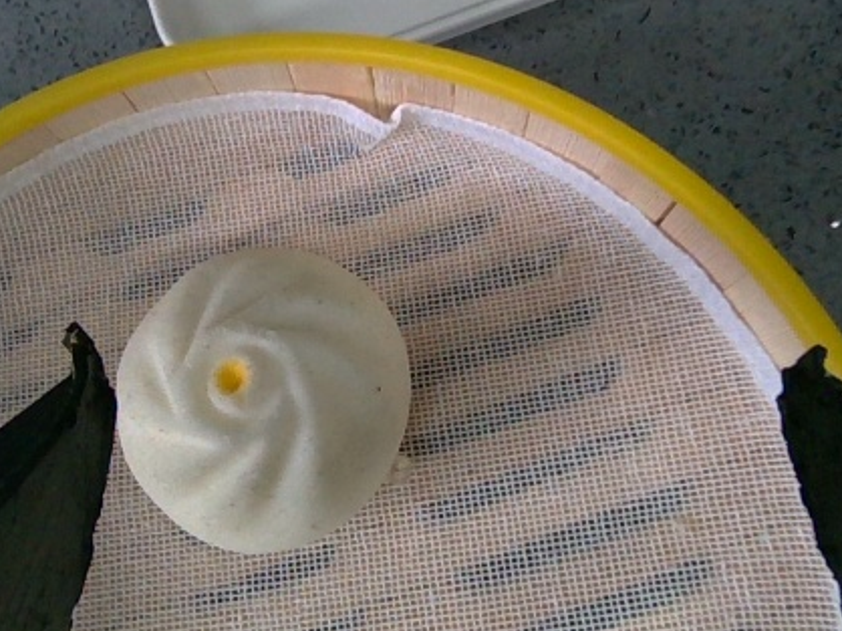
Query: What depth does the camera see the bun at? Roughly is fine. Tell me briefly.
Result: It's roughly 0.14 m from the lens.
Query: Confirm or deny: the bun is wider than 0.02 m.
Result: yes
